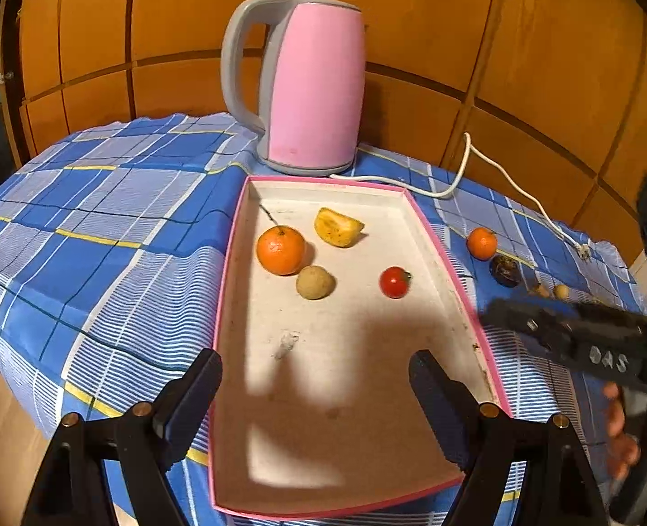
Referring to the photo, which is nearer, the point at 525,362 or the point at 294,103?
the point at 525,362

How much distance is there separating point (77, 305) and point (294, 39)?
0.348 m

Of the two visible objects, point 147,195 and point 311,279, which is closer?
point 311,279

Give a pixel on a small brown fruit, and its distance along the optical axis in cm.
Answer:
(313,282), 20.6 cm

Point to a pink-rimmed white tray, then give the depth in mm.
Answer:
(358,306), 219 mm

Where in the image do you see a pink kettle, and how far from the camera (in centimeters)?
(313,82), 27.4 centimeters

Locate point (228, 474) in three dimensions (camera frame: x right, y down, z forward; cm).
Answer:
(-5.2, 11.6, 11.5)

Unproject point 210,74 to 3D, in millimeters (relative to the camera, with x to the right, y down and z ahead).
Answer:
(-233, -403, 455)

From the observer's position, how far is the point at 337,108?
0.306m

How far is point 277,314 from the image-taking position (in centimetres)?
20.2

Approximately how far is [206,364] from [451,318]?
19.9 centimetres

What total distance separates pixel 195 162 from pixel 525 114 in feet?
1.931

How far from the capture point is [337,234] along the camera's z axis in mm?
253

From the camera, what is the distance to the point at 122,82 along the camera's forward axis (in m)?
0.454

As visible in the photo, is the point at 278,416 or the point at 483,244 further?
the point at 483,244

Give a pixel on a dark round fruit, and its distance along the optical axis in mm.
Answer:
(505, 271), 273 mm

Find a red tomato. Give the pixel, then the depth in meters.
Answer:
[394, 282], 0.217 meters

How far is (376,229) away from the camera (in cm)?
29.8

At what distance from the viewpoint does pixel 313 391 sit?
164 millimetres

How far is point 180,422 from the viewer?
0.066m

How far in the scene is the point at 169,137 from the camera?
43.3cm

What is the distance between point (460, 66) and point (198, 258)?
506 millimetres
